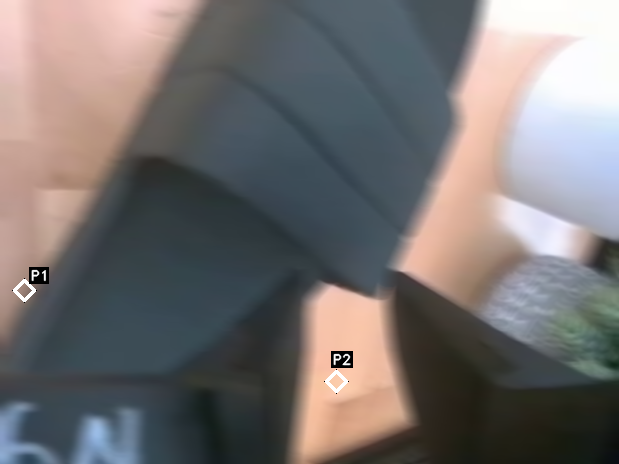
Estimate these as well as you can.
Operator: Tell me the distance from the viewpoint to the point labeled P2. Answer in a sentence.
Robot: It's about 10.0 inches away.
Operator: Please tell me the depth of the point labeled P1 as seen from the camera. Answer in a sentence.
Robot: It's roughly 5.8 inches from the lens.
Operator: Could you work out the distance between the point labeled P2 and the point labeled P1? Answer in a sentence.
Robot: It's about 6.8 inches.
